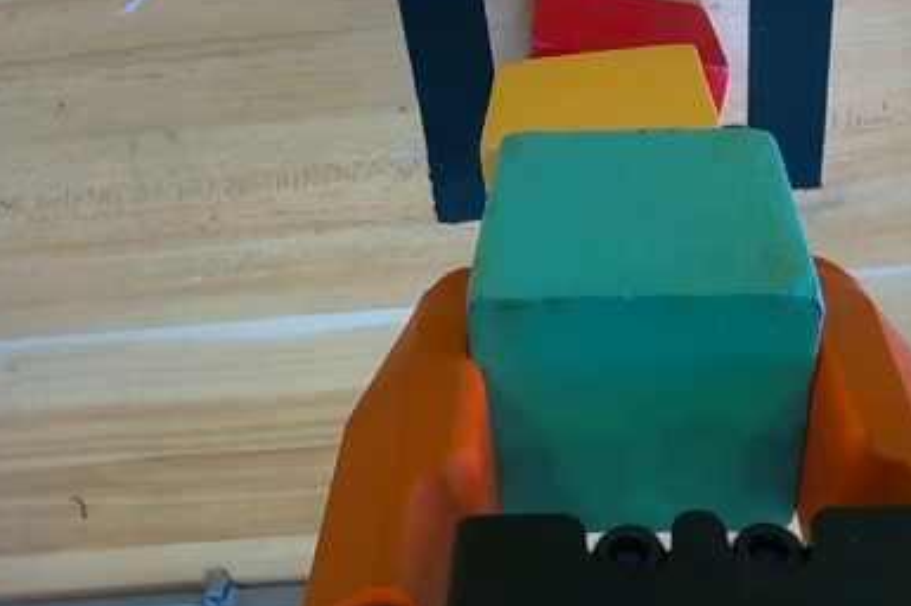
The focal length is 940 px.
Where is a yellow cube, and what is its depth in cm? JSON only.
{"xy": [651, 86], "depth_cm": 16.5}
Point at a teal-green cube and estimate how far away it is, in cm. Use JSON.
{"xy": [644, 292], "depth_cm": 10.9}
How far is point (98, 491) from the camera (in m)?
0.304
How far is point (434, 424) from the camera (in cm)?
10.4
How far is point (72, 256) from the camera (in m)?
0.254
